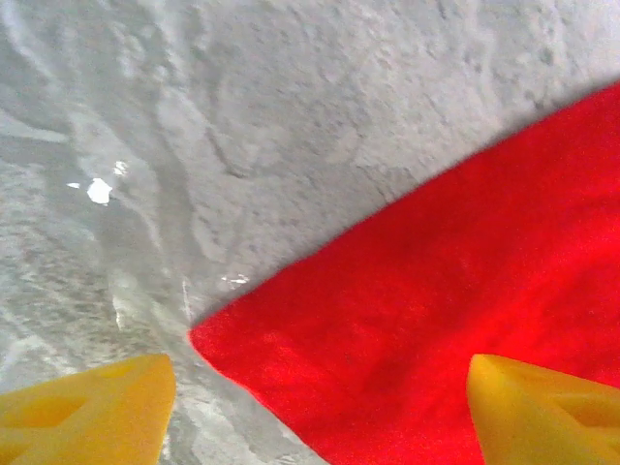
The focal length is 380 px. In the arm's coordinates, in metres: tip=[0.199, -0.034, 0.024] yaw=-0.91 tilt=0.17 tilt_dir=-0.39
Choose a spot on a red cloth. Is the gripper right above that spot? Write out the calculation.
Red cloth: at (496, 259)
Where the gripper would land: (313, 344)
Gap right in the picture: about 0.048 m
Gap up in the picture: about 0.023 m
Picture right, in the arm's axes = (cos(yaw), sin(yaw)) = (cos(-0.91), sin(-0.91)) = (0.614, -0.790)
Picture up, in the arm's axes = (-sin(yaw), cos(yaw)) = (0.790, 0.614)
Move = gap right * picture right + gap up * picture up = 0.048 * (0.614, -0.790) + 0.023 * (0.790, 0.614) = (0.048, -0.024) m
New position = tip + move = (0.199, -0.034) + (0.048, -0.024) = (0.247, -0.058) m
Distance to move = sqrt(0.048^2 + (-0.024)^2) = 0.054 m
Lined up (within 0.02 m)? 0.054 >= 0.02, so no
